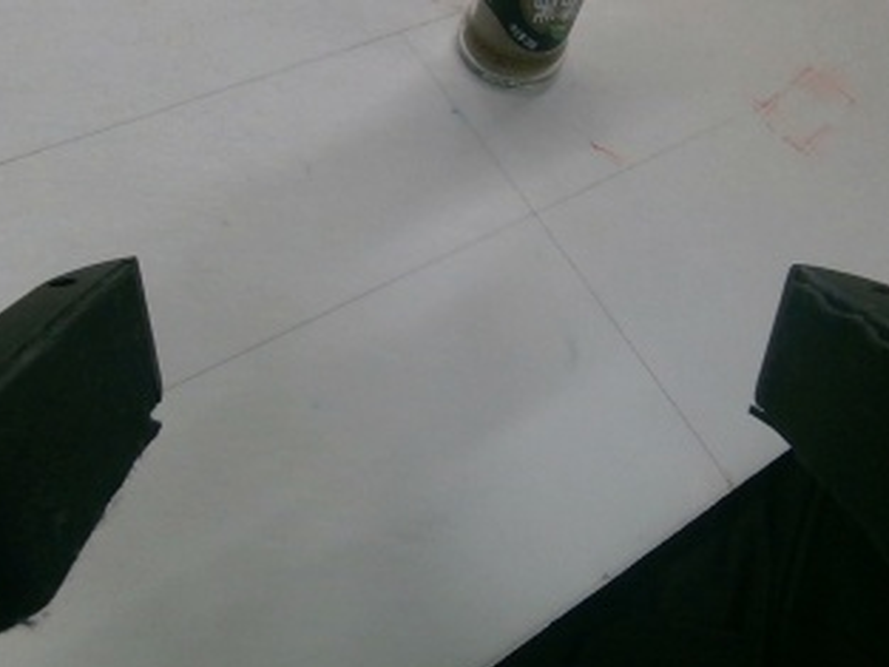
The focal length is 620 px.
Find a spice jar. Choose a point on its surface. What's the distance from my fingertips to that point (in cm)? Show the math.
Where the fingertips would meet: pixel (447, 314), depth ≈ 10.8 cm
Spice jar: pixel (515, 32), depth ≈ 21.4 cm
Ahead = object depth - fingertip depth = 21.4 - 10.8 = 10.6 cm
Right of the fingertips ≈ 2.8 cm
Down from the fingertips ≈ -10.3 cm
Distance = sqrt(ahead^2 + right^2 + down^2) = sqrt(10.6^2 + 2.8^2 + (-10.3)^2) = 15.0 cm
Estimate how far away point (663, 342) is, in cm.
20.0
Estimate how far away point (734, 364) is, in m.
0.200
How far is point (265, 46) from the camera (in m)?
0.225
